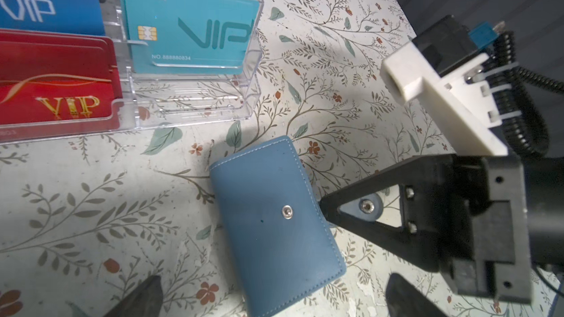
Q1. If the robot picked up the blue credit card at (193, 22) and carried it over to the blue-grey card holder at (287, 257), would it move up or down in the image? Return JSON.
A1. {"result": "down"}

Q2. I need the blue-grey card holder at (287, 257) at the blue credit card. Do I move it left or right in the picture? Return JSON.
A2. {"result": "left"}

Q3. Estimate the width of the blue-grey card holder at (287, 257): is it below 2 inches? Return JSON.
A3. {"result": false}

